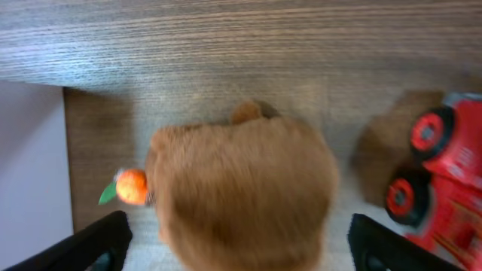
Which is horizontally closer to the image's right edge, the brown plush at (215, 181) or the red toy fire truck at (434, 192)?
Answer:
The red toy fire truck
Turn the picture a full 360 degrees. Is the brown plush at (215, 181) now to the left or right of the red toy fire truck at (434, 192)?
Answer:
Left
